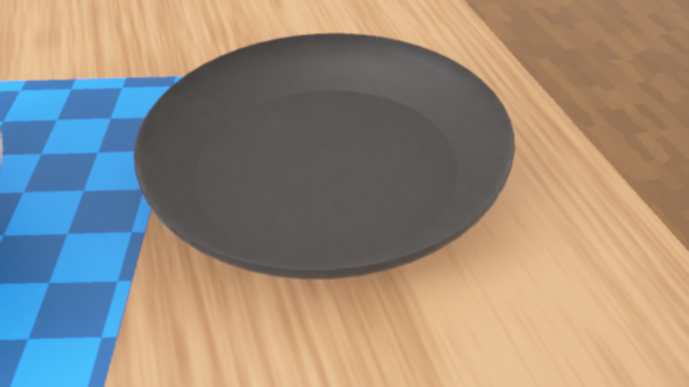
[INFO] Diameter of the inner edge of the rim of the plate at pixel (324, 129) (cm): 21.0 cm
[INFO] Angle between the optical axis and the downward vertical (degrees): 48 degrees
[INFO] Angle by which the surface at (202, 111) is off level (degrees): 32 degrees
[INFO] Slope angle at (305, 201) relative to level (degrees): 0 degrees
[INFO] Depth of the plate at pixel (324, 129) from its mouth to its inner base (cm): 2.7 cm
